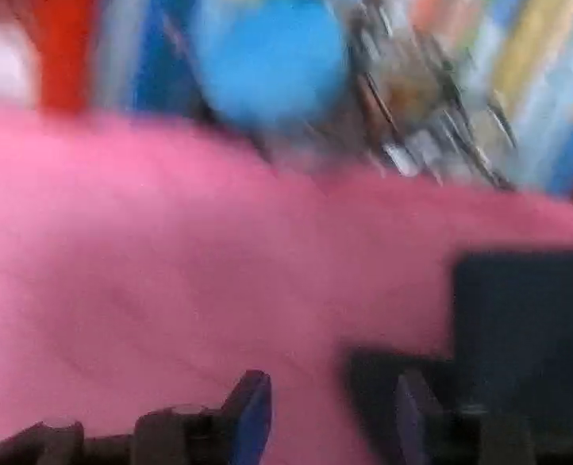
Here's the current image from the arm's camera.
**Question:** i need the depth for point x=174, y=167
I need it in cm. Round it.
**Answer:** Somewhere near 30 cm.

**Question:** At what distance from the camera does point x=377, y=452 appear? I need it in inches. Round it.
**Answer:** Around 7 in.

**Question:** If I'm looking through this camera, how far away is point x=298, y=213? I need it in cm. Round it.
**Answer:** Depth: 29 cm.

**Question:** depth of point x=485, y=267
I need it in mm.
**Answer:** I'd say 163 mm.

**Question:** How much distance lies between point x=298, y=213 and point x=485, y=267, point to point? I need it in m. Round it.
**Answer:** Somewhere around 0.14 m.

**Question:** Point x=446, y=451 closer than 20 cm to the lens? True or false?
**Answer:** true

